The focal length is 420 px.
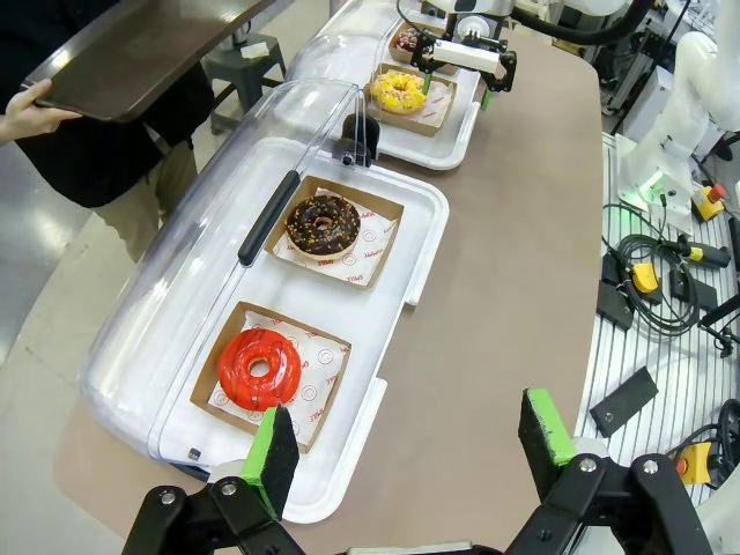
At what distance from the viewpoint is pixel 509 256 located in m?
0.62

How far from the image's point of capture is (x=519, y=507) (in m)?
0.44

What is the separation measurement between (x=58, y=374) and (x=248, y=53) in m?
1.30

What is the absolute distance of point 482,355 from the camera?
52.8 centimetres

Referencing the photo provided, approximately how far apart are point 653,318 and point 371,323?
54.6 centimetres

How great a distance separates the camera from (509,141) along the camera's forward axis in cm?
72.3

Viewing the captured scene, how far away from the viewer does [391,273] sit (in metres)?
0.54

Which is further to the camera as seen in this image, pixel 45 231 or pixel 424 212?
pixel 45 231

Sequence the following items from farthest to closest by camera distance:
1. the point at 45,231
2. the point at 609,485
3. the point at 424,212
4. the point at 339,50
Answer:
the point at 45,231 > the point at 339,50 > the point at 424,212 > the point at 609,485

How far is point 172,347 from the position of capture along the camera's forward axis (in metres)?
0.45

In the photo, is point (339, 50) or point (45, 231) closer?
point (339, 50)

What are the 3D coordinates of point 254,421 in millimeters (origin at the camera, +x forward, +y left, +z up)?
(419, 112, -143)

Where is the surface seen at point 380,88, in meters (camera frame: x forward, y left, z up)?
(0.629, -0.032, 0.321)

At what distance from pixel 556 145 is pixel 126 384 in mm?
839

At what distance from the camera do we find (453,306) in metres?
0.56

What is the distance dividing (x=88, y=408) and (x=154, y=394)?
3.92 inches

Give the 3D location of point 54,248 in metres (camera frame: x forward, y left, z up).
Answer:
(1.333, 1.198, 0.151)

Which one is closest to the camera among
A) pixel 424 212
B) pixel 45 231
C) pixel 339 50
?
pixel 424 212

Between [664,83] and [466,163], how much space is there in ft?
4.58

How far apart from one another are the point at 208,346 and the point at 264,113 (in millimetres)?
398

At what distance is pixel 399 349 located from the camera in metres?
0.51

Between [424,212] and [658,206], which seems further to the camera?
[658,206]

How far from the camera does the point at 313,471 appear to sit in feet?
1.36
